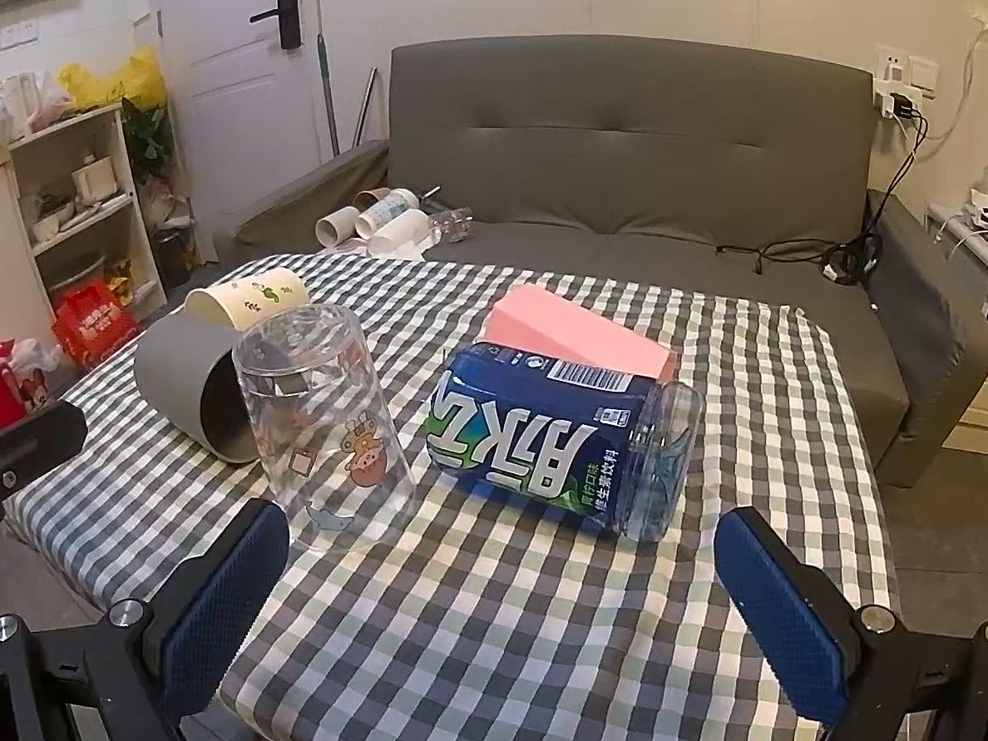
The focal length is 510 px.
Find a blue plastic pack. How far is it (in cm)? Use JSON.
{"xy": [594, 442], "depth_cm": 18.9}
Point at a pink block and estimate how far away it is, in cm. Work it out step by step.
Position in the image: (529, 318)
Edges: (490, 308), (671, 351)
Apparent size = √((671 - 490)² + (351 - 308)²) = 186 px
Actual size ≈ 9.8 cm
Distance = focal length × actual size / apparent size = 510 × 9.8 / 186 = 26.9 cm
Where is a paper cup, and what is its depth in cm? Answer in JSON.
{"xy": [234, 303], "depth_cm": 30.7}
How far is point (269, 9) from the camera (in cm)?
123.5
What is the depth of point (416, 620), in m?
0.19
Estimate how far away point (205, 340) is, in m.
0.25
